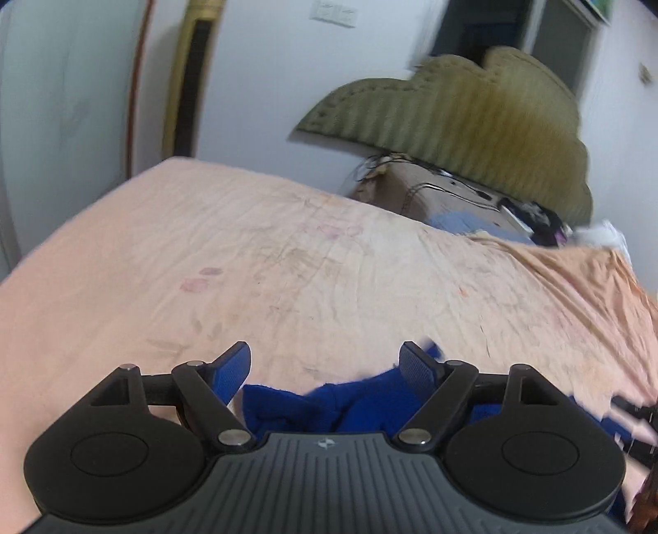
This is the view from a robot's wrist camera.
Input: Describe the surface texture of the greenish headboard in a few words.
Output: ribbed vertical lines
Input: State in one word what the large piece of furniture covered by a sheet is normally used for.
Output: sleeping
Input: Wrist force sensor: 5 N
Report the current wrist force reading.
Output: 5 N
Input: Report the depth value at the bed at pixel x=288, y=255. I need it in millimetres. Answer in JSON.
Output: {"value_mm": 380}
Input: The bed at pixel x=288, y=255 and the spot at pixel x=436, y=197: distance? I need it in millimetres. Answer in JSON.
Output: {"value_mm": 713}
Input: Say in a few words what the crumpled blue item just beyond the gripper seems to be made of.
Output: soft fabric
